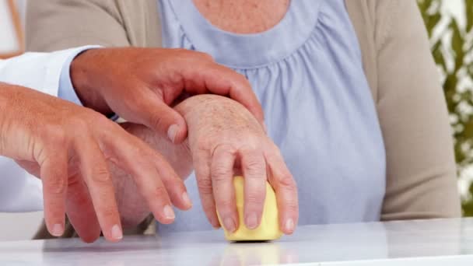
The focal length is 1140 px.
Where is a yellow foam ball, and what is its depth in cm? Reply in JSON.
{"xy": [266, 218], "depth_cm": 108.1}
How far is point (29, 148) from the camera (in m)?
1.069
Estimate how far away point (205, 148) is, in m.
1.122
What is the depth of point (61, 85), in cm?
137.5
